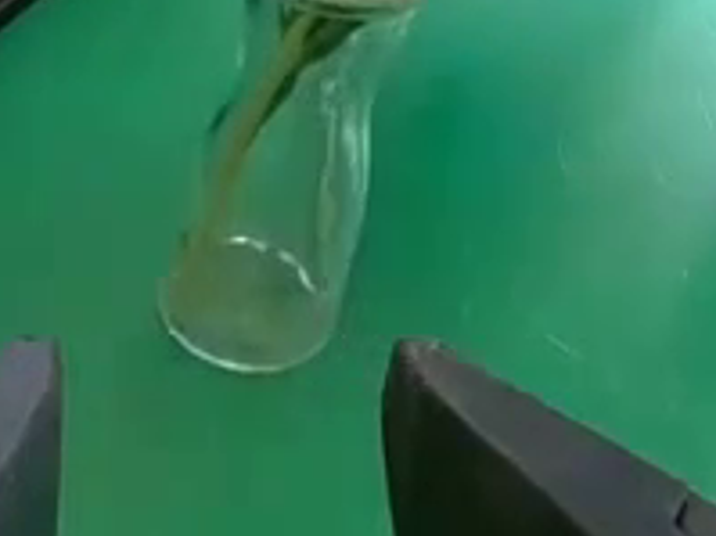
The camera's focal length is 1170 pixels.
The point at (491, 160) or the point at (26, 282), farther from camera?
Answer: point at (491, 160)
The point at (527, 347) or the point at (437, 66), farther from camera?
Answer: point at (437, 66)
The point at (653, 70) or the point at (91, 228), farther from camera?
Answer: point at (653, 70)
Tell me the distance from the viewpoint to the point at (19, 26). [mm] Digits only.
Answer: 444
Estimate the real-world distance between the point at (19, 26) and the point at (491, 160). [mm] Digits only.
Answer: 190
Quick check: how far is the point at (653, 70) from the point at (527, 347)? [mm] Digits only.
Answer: 165
